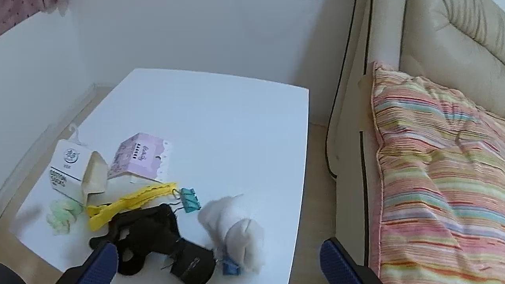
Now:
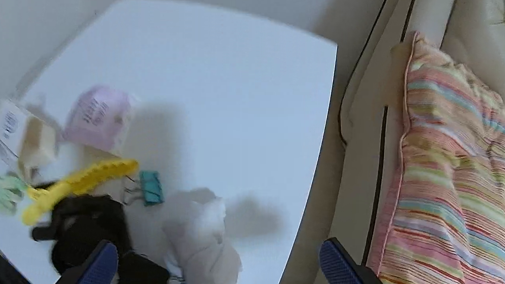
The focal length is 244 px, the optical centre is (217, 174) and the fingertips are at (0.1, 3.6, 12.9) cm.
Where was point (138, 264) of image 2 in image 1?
[187, 247]
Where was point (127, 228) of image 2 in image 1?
[177, 226]
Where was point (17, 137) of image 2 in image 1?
[81, 165]
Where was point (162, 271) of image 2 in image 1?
[206, 251]
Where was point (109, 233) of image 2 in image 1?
[166, 225]
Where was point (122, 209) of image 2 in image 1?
[172, 212]
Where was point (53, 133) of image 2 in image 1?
[104, 168]
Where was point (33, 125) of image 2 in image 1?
[92, 158]
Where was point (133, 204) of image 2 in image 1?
[177, 212]
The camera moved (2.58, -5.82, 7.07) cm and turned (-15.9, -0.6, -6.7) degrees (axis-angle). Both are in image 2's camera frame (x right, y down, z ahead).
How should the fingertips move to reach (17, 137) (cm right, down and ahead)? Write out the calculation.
Same point in image 1: (81, 165)
Lens distortion: too large to triangulate
Depth by eye ≈ 14.5 cm
Right of the camera ≈ -16.1 cm
Down from the camera ≈ -3.0 cm
From the fingertips = (right, down, depth) - fingertips = (-16.1, -3.0, 14.5) - (0.1, 3.6, 12.9) = (-16.2, -6.6, 1.6) cm
Would closing now pinch that exact spot? no
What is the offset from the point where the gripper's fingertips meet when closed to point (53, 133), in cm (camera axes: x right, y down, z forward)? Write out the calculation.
Same point in image 1: (104, 168)
Lens distortion: too large to triangulate
Depth by eye ≈ 18.8 cm
Right of the camera ≈ -15.4 cm
Down from the camera ≈ -3.8 cm
From the fingertips = (right, down, depth) - fingertips = (-15.4, -3.8, 18.8) - (0.1, 3.6, 12.9) = (-15.5, -7.4, 5.9) cm
Would closing now pinch that exact spot? no
